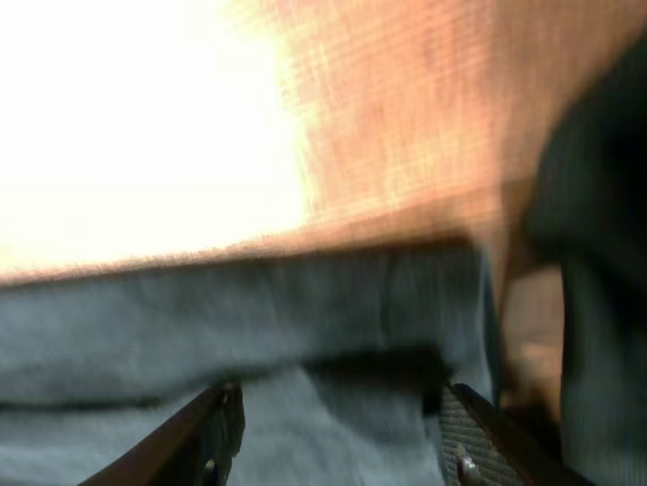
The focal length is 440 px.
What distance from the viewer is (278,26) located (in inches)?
3.52

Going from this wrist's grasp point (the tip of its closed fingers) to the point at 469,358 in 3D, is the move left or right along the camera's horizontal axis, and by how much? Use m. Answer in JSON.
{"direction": "right", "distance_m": 0.034}

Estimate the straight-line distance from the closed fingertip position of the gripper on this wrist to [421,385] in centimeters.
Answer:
3.3

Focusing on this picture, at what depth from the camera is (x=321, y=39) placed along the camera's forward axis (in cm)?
8.9

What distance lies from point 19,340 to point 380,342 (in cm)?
12.5

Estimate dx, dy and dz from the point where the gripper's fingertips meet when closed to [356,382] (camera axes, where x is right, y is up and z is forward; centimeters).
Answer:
(0.6, -0.5, 2.8)

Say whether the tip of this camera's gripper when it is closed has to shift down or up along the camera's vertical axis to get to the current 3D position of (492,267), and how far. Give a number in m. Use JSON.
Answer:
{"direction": "up", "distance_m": 0.029}

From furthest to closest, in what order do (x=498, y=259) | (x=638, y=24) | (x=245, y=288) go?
(x=245, y=288) → (x=498, y=259) → (x=638, y=24)

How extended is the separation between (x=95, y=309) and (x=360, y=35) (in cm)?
11.5

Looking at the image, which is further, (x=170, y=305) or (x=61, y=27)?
(x=170, y=305)

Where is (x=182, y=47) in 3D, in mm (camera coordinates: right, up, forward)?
(-31, 43, 97)

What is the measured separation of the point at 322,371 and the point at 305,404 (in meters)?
0.012

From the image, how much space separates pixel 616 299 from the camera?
80 mm

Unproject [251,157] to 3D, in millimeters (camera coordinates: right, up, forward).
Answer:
(-17, 21, 106)

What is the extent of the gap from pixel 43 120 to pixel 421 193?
0.324ft

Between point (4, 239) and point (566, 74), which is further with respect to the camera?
point (4, 239)

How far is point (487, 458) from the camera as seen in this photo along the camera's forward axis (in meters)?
0.070

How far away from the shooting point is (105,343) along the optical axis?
0.144 meters

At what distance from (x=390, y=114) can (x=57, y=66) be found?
0.267 ft

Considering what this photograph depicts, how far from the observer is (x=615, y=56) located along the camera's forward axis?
0.251ft

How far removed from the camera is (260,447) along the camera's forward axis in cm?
13.6

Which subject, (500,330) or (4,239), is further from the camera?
(4,239)

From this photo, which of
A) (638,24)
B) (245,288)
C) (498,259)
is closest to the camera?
(638,24)

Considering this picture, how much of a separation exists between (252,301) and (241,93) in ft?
0.184

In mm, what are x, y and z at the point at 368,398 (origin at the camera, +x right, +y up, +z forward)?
(13, -44, 123)

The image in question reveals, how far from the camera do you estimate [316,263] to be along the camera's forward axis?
0.115 meters

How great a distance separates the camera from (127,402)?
15.0 centimetres
